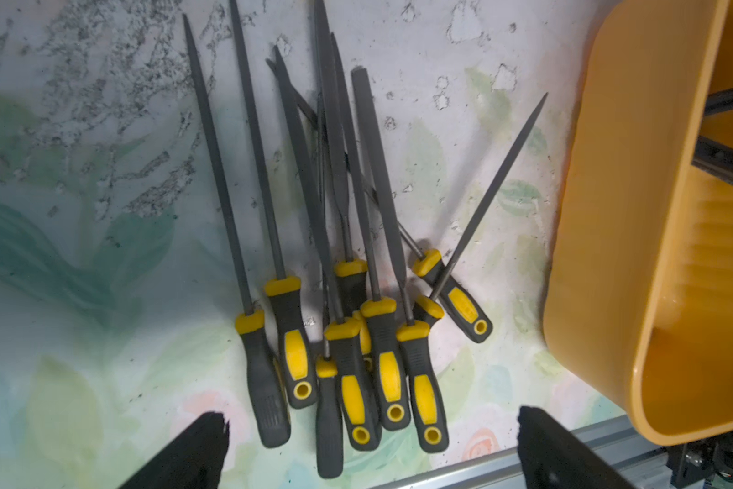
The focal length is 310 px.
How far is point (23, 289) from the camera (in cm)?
11.8
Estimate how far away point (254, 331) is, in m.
0.14
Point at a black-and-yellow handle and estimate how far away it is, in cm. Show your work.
Location: (263, 370)
Endpoints: (248, 315), (279, 445)
Size in the image = √((279 − 248)² + (445 − 315)²) = 134 px
Physical size ≈ 6.0 cm
Distance from the camera = focal length × physical size ÷ size in the image = 310 × 6.0 ÷ 134 = 13.9 cm
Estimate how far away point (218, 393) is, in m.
0.15
